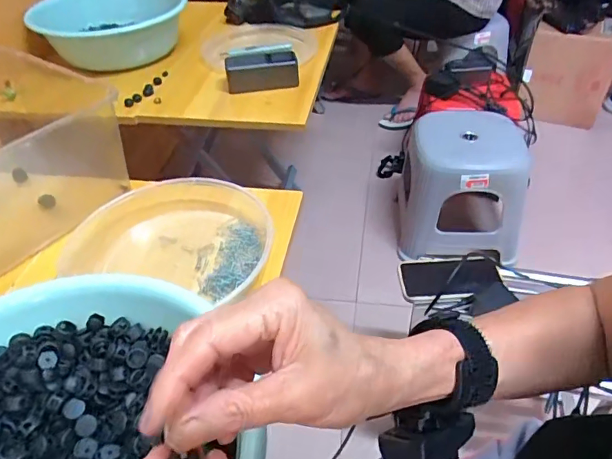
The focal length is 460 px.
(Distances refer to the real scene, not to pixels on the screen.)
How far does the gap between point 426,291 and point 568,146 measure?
1183 mm

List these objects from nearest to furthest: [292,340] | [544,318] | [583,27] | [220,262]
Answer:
1. [292,340]
2. [544,318]
3. [220,262]
4. [583,27]

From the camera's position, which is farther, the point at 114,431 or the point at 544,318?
the point at 114,431

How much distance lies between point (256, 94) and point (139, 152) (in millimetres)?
337

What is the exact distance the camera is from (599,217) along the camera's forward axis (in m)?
1.661

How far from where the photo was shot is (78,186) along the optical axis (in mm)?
675

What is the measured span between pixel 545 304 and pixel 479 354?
0.279 feet

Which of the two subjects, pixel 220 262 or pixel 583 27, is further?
pixel 583 27

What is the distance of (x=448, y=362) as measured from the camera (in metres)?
0.252

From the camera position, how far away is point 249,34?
1029 mm

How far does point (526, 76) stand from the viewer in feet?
5.128

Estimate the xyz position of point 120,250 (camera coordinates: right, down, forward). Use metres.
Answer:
(-0.217, 0.025, 0.558)

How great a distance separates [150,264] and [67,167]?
0.762 ft

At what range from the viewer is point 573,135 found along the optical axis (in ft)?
5.044

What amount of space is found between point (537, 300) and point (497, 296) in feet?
1.216

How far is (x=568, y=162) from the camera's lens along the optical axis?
5.154 ft

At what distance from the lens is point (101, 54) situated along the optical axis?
3.138 feet

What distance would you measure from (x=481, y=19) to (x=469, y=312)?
1.247 metres

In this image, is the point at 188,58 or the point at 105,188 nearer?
the point at 105,188

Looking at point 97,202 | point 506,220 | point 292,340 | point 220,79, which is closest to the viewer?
point 292,340

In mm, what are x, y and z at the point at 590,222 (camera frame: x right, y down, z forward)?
(1080, -27, 1663)

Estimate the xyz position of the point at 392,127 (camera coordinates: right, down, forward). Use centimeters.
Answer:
(31.9, -37.3, 166.4)

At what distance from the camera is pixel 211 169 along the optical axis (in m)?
1.107
